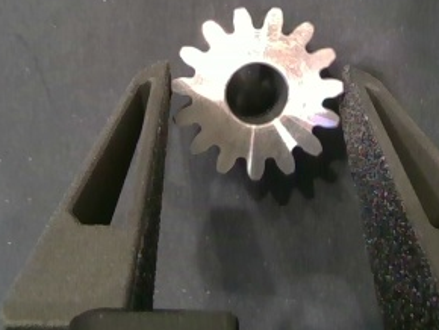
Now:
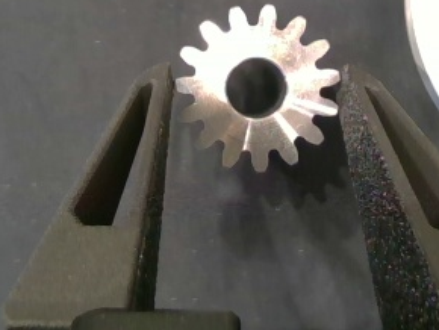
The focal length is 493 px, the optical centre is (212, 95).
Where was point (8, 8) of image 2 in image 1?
out of view
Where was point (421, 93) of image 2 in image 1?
out of view
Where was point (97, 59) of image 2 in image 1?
[103, 20]
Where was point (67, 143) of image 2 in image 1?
[68, 113]
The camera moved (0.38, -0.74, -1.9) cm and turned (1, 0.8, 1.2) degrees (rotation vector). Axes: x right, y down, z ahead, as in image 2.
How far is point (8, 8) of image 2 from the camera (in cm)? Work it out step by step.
Match in image 1: out of view, so can't triangulate
Depth ≈ 17.2 cm
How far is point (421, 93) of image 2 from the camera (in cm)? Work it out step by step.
Match in image 1: out of view, so can't triangulate
Depth ≈ 16.0 cm
